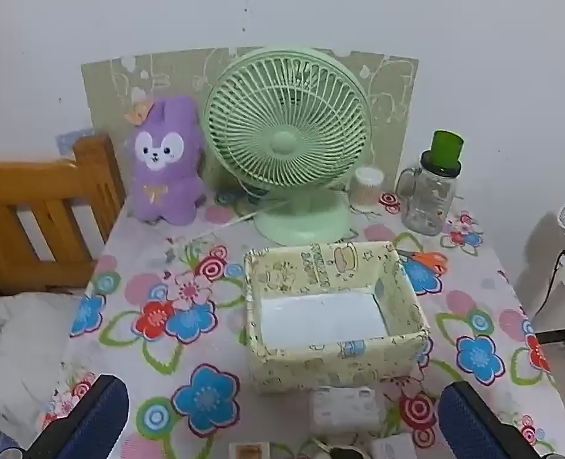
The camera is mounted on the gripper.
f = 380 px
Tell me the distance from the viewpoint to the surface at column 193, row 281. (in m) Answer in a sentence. The estimated depth of the surface at column 193, row 281 from the camera is 0.558 meters.
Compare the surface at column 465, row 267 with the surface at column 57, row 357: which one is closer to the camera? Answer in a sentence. Depth-wise, of the surface at column 465, row 267 and the surface at column 57, row 357, the nearer is the surface at column 57, row 357.
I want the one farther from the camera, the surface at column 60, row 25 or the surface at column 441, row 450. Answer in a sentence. Of the surface at column 60, row 25 and the surface at column 441, row 450, the more distant from the viewpoint is the surface at column 60, row 25.
